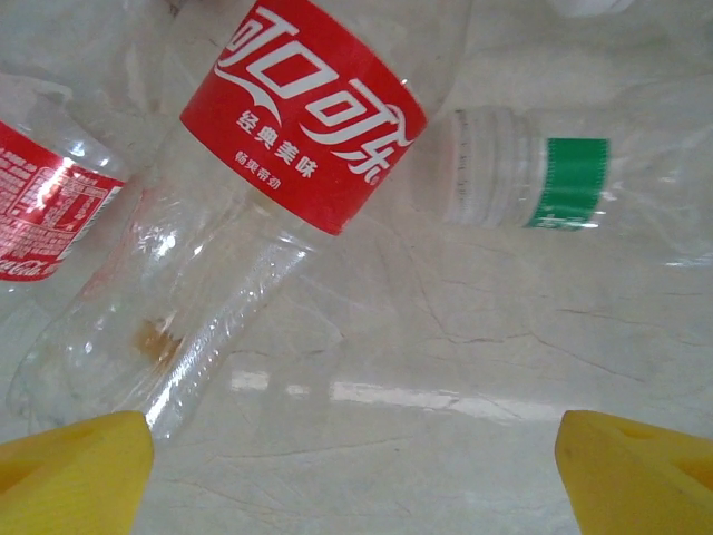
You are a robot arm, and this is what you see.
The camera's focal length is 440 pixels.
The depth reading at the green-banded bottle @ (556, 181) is 132 millimeters.
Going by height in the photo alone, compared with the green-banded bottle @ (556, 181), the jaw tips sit lower.
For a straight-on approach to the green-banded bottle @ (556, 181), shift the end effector 62 millimeters right and 38 millimeters up.
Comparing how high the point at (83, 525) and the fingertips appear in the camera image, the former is lower.
